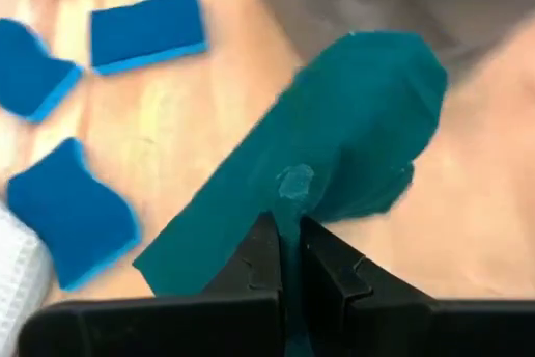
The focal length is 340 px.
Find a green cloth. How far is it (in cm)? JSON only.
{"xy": [318, 164], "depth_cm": 11.1}
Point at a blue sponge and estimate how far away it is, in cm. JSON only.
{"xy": [82, 218], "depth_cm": 23.9}
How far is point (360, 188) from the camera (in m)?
0.131
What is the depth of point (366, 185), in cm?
13.1
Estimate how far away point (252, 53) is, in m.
0.295
